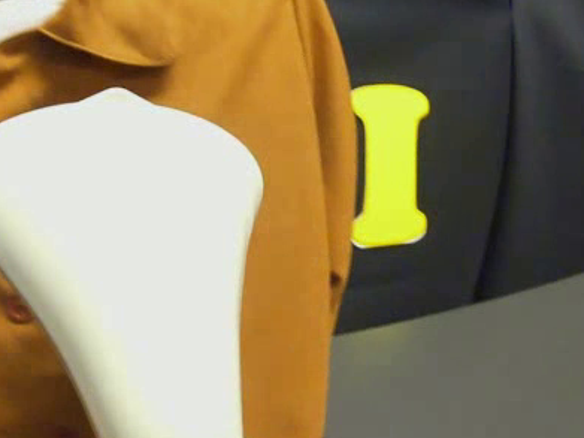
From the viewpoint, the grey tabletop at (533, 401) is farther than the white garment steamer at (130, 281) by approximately twenty-three centimetres.
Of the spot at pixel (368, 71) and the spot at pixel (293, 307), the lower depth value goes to the spot at pixel (293, 307).
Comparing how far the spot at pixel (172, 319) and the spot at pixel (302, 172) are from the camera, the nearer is the spot at pixel (172, 319).
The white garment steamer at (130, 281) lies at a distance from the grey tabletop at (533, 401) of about thirty-seven centimetres.
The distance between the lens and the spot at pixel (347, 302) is ninety-two centimetres.
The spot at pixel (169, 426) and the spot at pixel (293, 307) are eighteen centimetres apart.
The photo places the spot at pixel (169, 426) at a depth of eleven centimetres.
